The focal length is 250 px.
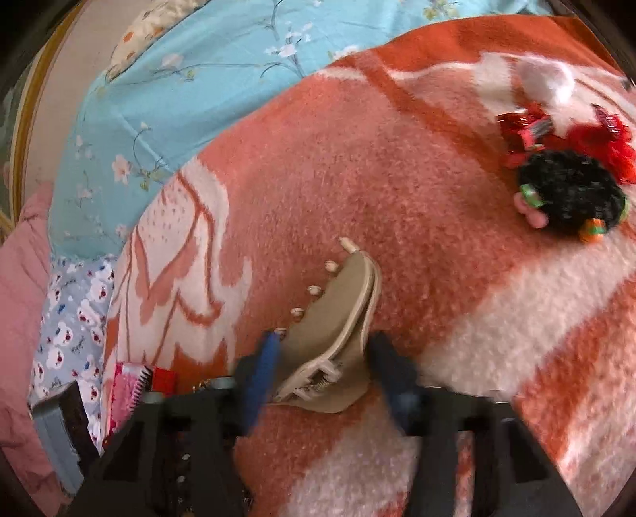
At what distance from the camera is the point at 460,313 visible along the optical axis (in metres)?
0.095

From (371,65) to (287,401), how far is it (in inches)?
13.40

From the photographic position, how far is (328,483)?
94 mm

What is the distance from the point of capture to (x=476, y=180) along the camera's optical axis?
0.370 feet

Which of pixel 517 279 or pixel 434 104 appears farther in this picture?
pixel 434 104

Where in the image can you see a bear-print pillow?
(72, 338)

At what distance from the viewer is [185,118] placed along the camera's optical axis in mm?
289

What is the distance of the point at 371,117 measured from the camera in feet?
0.643

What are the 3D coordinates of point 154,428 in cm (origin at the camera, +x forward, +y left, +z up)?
(5.0, 5.2, -4.8)

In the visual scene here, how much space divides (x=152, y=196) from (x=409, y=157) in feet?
1.567

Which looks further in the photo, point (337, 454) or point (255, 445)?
point (255, 445)

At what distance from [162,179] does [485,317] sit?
50.8 centimetres

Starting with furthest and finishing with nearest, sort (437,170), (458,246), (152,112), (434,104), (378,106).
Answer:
(152,112) → (378,106) → (434,104) → (437,170) → (458,246)

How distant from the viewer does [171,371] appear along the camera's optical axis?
0.753 ft

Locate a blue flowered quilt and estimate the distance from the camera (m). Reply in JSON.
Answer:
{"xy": [199, 80], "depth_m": 0.247}

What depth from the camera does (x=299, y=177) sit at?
0.221m

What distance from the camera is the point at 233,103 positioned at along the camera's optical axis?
0.287 metres

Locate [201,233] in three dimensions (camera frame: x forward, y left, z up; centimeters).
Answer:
(31.9, 17.4, 5.7)

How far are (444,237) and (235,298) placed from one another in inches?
7.77
